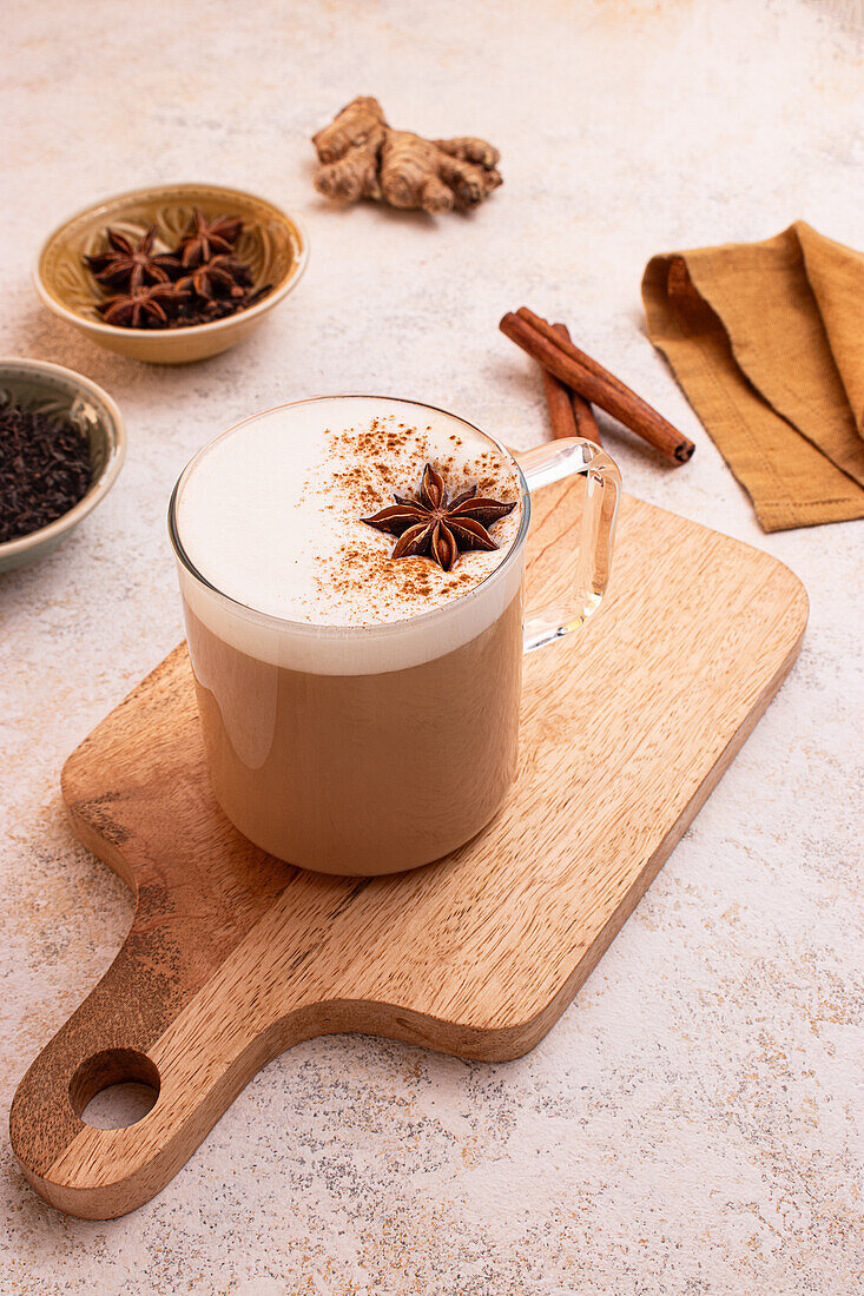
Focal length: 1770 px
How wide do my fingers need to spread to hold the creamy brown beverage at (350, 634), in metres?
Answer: Something like 0.071 m.
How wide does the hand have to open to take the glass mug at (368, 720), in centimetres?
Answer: Maybe 11.1 cm.
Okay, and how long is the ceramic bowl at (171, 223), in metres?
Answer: I make the ceramic bowl at (171, 223) about 0.093 m.
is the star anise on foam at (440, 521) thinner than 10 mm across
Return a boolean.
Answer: False
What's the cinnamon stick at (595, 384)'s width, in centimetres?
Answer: Probably around 1.1 cm.
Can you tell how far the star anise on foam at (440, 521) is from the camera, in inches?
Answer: Somewhere near 15.0 in.
